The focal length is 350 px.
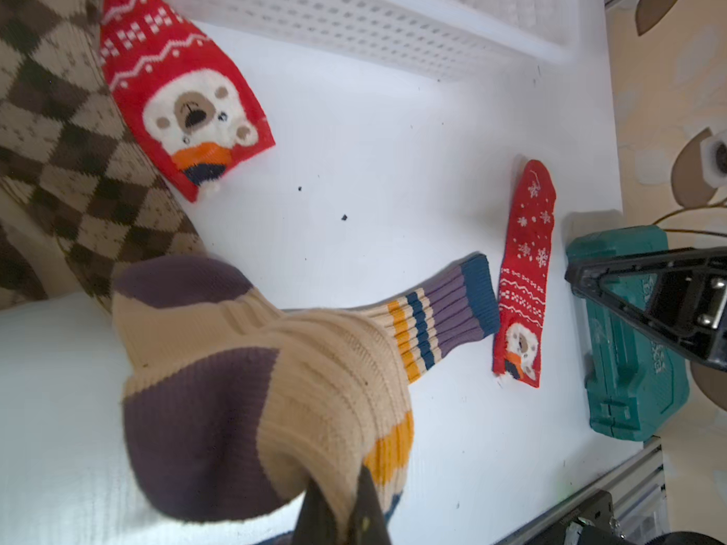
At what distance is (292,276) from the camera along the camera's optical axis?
0.812 ft

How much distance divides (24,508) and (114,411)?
5.2 cm

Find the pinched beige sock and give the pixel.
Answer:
[330, 409]

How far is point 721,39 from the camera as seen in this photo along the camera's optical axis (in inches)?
22.12

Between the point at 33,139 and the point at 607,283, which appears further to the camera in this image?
the point at 607,283

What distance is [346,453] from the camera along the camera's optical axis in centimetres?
8.1

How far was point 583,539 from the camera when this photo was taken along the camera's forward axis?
0.399m

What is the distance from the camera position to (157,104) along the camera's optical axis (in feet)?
0.662

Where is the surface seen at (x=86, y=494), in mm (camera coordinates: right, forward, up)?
(-145, 170, -109)

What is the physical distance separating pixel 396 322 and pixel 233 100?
19.4cm

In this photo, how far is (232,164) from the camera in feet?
0.719

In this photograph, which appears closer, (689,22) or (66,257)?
(66,257)

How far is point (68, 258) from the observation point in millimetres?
163

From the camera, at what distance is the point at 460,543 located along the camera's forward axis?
0.320 metres

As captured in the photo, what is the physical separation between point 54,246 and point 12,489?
0.367ft

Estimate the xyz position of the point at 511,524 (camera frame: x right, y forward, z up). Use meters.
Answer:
(0.150, 0.362, -0.243)

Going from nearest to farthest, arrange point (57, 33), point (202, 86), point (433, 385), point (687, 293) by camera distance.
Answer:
point (57, 33)
point (202, 86)
point (687, 293)
point (433, 385)

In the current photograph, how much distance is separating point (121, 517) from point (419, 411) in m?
0.220
